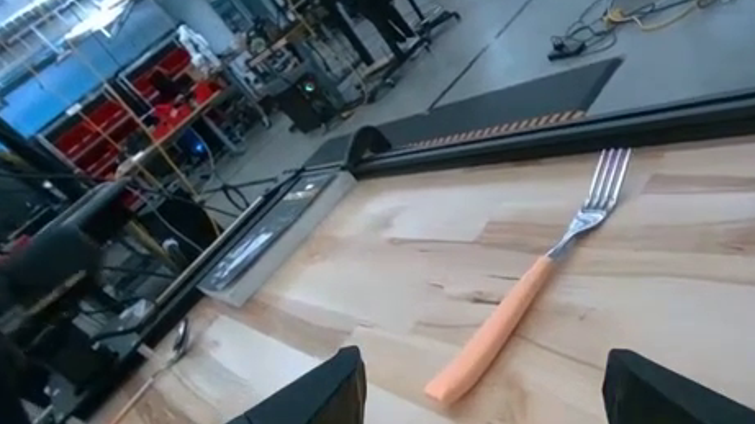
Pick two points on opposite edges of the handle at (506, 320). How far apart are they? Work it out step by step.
Real size ≈ 10.5 cm
Endpoints: (436, 401), (551, 270)
Apparent size = √((551 - 436)² + (401 - 270)²) = 174 px
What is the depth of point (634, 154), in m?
0.365
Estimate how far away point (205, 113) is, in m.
4.632
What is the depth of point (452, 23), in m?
5.208
